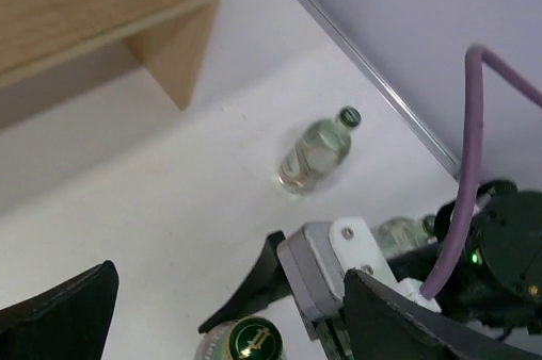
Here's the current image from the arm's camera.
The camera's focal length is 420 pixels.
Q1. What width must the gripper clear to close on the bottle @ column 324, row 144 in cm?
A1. 6 cm

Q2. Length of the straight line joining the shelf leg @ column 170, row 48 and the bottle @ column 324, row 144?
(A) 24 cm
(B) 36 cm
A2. A

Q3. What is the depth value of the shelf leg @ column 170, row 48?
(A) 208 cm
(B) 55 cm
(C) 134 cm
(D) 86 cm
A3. B

